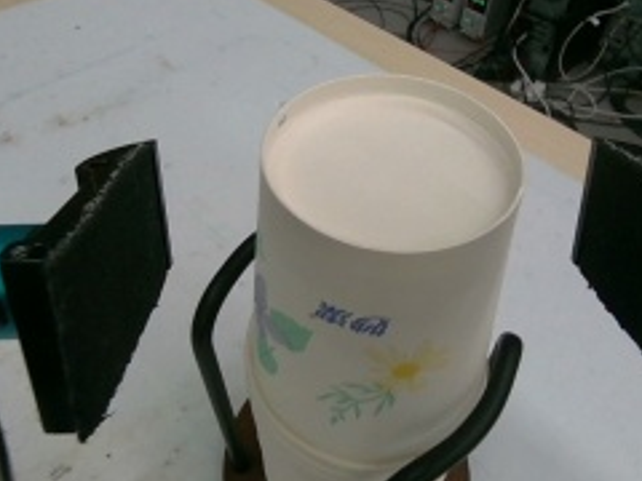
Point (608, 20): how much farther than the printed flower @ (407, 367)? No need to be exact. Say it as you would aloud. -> fifty-six inches
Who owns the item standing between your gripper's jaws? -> I can't tell from the photo who owns it.
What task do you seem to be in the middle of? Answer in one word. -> Grasping
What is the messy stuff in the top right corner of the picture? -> It is a tangle of cables and some electronic equipment.
